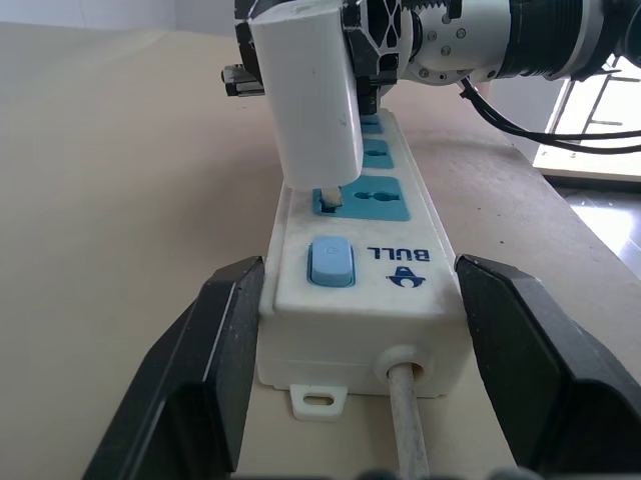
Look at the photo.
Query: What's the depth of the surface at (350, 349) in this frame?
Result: 101 mm
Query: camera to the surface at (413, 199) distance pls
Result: 145 mm
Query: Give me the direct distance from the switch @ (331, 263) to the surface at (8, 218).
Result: 153 mm
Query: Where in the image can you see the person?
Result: I can't spot any person.
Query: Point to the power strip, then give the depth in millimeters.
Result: (353, 285), 105 mm
